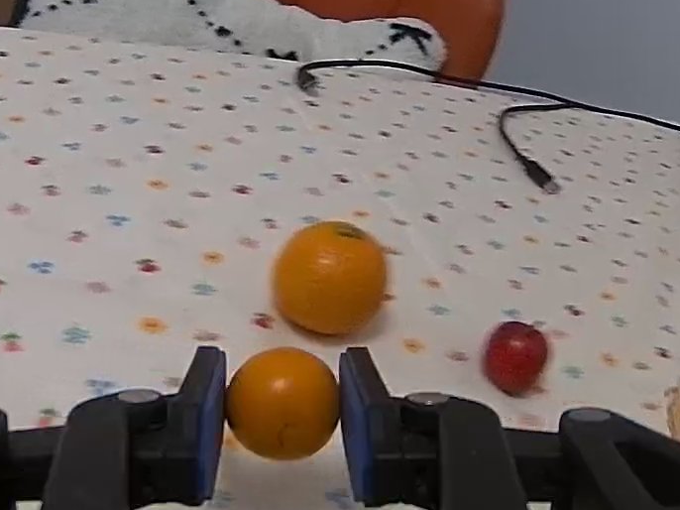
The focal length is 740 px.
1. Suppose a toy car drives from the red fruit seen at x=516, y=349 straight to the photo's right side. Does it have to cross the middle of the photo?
No.
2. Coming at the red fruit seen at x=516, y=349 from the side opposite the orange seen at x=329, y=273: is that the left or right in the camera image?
Right.
